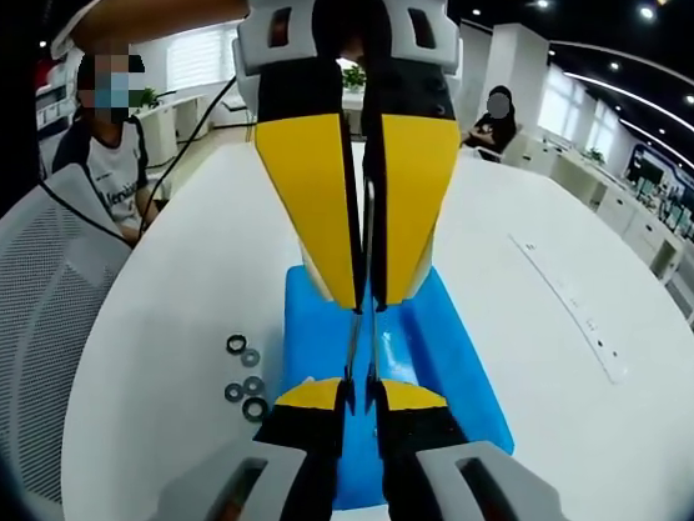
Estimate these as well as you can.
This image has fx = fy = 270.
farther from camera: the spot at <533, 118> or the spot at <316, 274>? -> The spot at <533, 118>
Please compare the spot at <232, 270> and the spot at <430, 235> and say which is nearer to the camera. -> The spot at <430, 235>
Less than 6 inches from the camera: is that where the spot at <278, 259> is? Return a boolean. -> False
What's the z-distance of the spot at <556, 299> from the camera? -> 10.6 inches
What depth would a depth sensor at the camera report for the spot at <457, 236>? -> 14.0 inches
